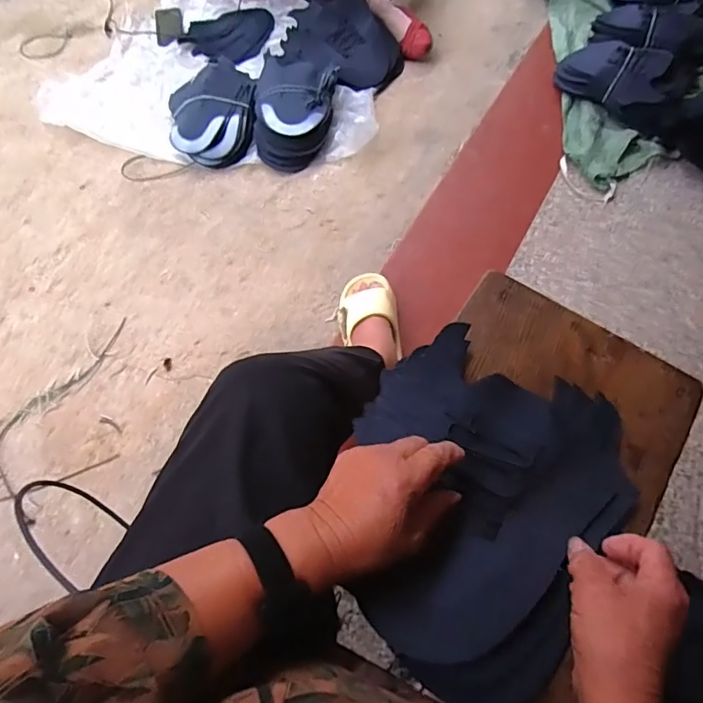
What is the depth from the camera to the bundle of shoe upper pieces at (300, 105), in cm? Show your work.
Edges: (295, 60), (295, 172)
True size across the line of sight ≈ 26.7 cm
Size in the image = 172 − 60 = 112 px
Focal length ≈ 520 px
Depth = focal length × true size / size in the image = 520 × 26.7 / 112 = 124.0 cm
